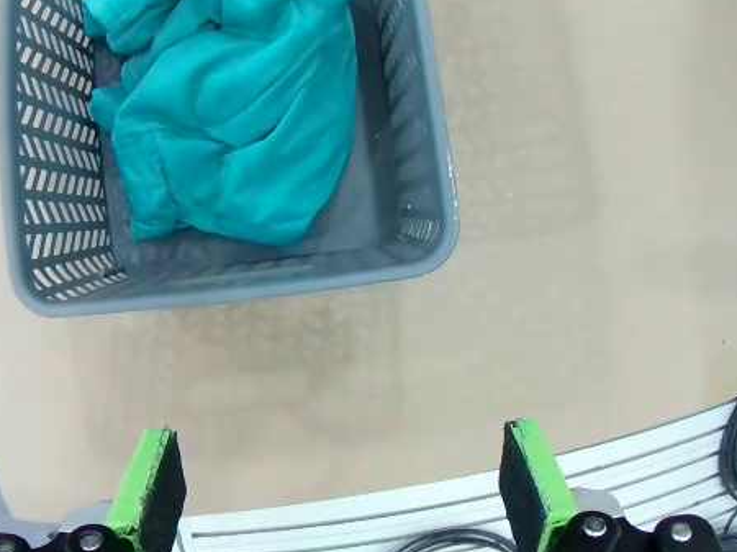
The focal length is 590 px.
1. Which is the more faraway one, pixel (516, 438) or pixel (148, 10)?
pixel (148, 10)
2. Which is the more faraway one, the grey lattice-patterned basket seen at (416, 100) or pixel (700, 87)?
pixel (700, 87)
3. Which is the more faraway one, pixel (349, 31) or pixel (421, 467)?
pixel (421, 467)
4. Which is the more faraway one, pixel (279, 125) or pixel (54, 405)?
pixel (54, 405)
